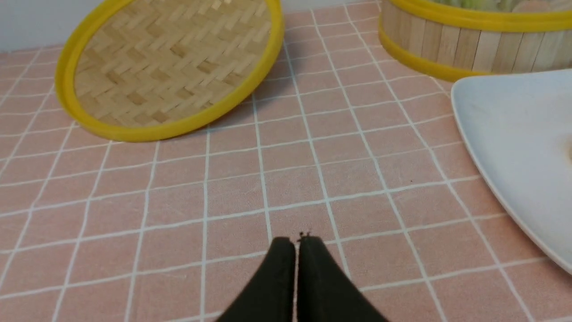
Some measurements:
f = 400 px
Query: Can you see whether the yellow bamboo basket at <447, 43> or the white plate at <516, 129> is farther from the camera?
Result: The yellow bamboo basket.
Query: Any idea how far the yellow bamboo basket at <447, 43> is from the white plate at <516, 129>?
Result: 0.112 m.
